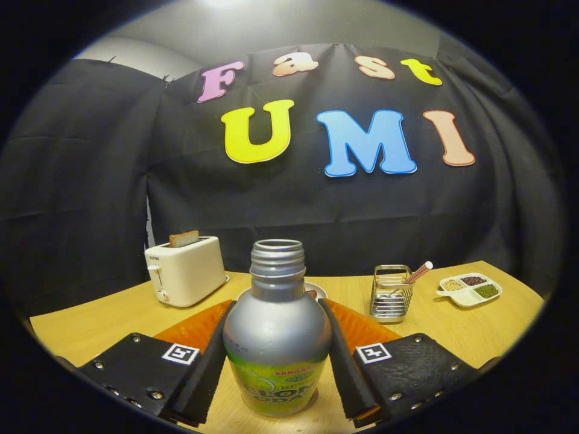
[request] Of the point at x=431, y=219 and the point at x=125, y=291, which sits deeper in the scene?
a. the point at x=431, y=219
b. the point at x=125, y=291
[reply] a.
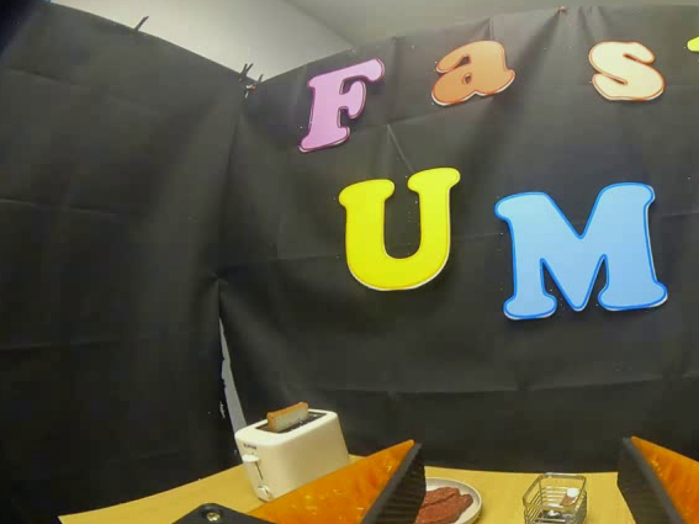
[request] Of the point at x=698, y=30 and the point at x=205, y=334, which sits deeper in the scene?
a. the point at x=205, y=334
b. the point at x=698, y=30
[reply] a.
